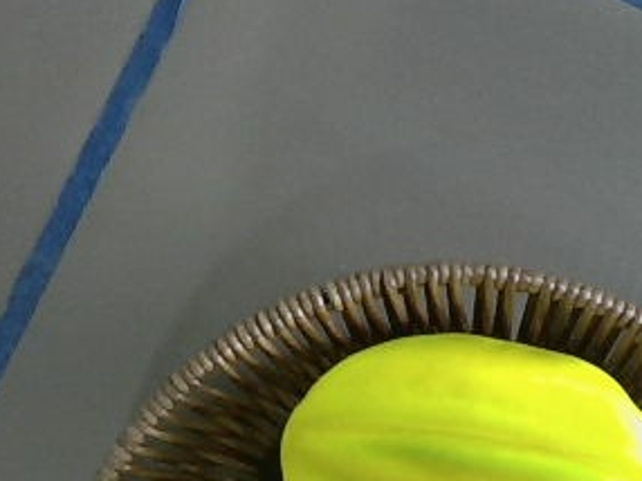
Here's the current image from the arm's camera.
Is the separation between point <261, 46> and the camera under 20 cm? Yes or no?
No.

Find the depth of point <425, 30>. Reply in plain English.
I'd say 33.2 cm.

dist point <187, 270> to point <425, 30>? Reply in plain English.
Approximately 11.0 cm.

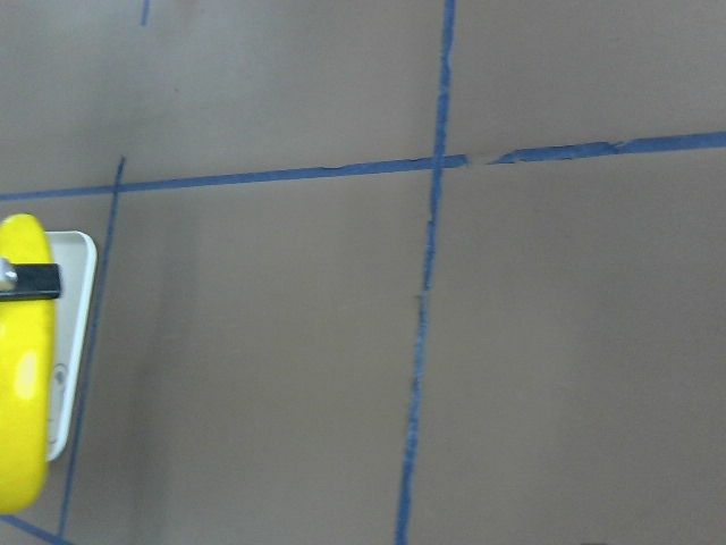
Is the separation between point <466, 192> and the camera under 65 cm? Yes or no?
Yes.

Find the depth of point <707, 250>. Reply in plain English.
I'd say 32.5 cm.

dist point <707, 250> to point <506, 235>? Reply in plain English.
Approximately 12.5 cm.

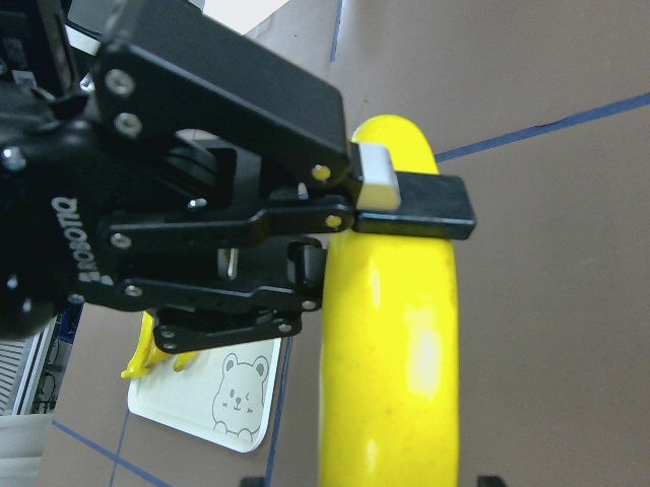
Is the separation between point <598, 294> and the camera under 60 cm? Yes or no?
Yes.

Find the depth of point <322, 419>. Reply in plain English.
I'd say 13.1 cm.

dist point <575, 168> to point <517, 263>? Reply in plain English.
Approximately 8.5 cm.

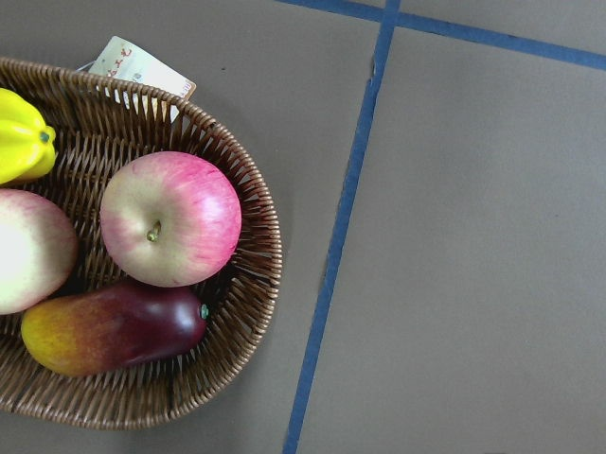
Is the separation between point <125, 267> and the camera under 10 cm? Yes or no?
No.

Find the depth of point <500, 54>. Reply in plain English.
I'd say 30.9 cm.

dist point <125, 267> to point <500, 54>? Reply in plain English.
Approximately 28.7 cm.

